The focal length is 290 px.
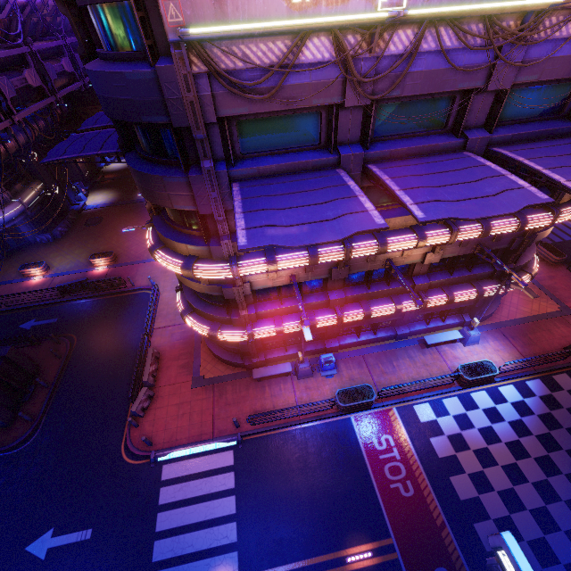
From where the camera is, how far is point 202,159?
953 cm

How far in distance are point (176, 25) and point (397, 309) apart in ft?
48.8

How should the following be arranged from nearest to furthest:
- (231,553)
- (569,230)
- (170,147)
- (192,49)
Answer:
(192,49) → (170,147) → (231,553) → (569,230)

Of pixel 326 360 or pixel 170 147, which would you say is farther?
pixel 326 360

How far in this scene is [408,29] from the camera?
8.05m

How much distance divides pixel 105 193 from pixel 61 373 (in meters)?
28.9

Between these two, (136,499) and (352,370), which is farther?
(352,370)

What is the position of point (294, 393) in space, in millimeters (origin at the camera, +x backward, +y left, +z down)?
(-17609, -578, 6686)

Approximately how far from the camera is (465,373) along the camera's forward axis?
17172mm

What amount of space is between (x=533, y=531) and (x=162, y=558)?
54.3 feet

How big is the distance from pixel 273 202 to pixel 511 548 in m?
11.0

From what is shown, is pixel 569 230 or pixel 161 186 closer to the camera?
pixel 161 186

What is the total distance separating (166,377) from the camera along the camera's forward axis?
18.9 metres

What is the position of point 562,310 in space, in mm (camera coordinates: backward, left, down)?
(-20875, -20255, 1859)

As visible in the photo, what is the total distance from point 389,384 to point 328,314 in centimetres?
632

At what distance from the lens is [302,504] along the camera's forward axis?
1385cm

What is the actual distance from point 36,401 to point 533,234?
30.9 m

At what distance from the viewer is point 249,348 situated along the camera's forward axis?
674 inches

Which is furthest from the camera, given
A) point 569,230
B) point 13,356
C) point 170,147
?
point 569,230

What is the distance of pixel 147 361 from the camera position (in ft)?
61.8

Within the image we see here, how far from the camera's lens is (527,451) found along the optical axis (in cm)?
1491

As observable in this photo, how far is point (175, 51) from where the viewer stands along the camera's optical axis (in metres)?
7.47

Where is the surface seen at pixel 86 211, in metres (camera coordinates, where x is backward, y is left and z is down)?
(-36.00, 25.03, -9.28)
